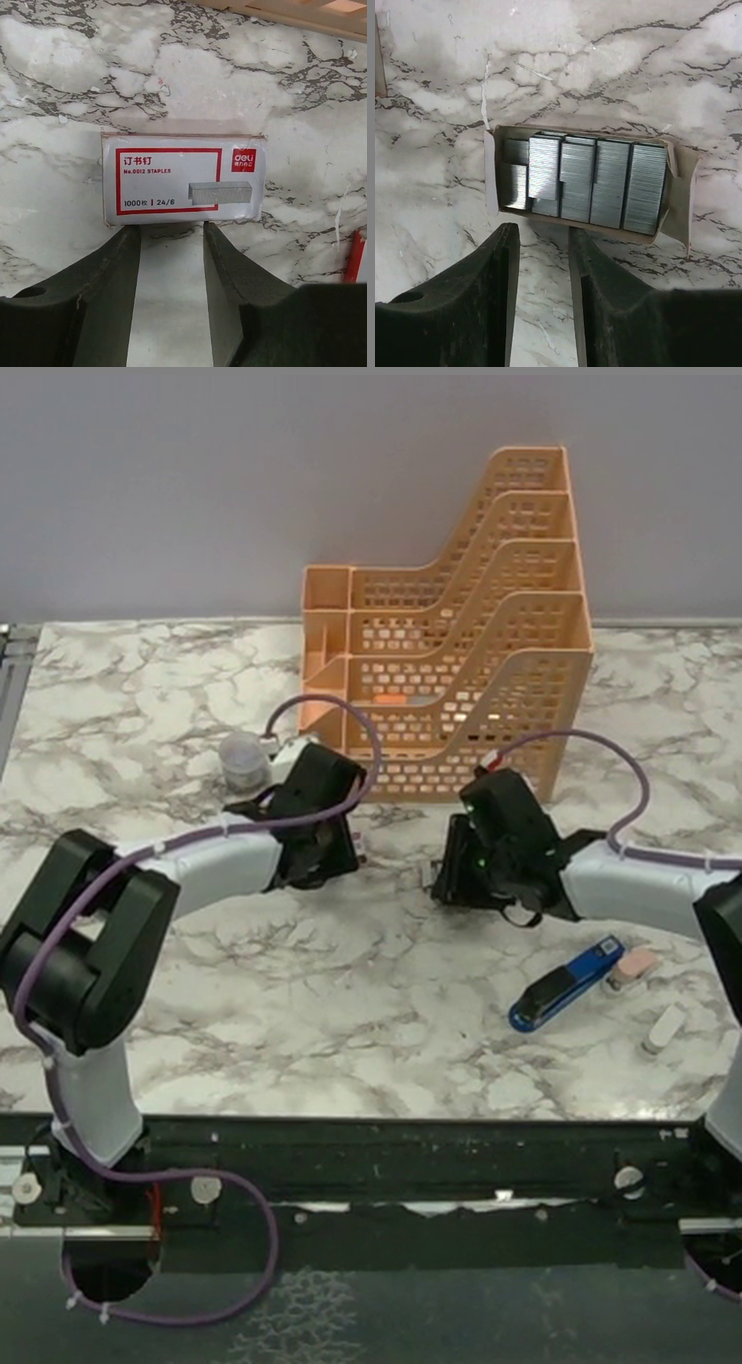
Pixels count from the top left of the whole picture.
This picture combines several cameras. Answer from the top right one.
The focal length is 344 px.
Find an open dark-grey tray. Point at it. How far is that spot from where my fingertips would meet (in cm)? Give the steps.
Where the fingertips would meet: pixel (542, 231), depth ≈ 14.9 cm
Open dark-grey tray: pixel (585, 182), depth ≈ 13.6 cm
Ahead = object depth - fingertip depth = 13.6 - 14.9 = -1.3 cm
Right of the fingertips ≈ 1.7 cm
Down from the fingertips ≈ -2.1 cm
Total distance = √(ahead² + right² + down²) = √((-1.3)² + 1.7² + (-2.1)²) = 3.0 cm
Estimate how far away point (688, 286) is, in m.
0.140
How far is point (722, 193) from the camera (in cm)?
12.6
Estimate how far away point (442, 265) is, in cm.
18.9
